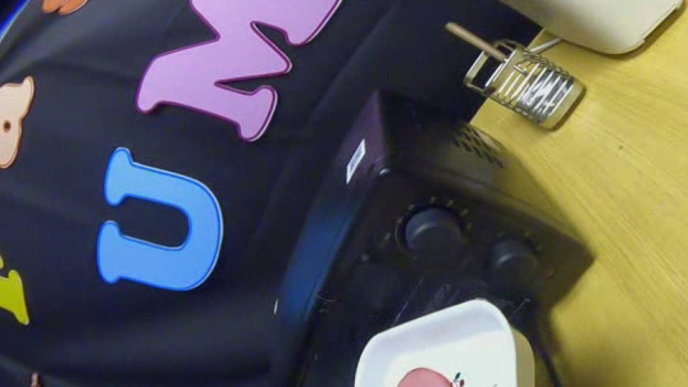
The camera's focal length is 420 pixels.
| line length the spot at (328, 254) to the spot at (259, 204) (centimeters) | 60.1 |
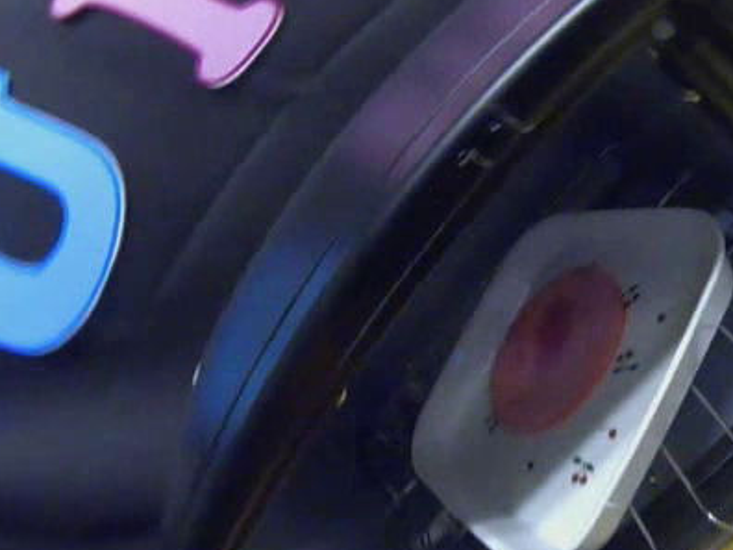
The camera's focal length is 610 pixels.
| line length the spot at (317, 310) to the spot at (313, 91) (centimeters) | 56.7 |
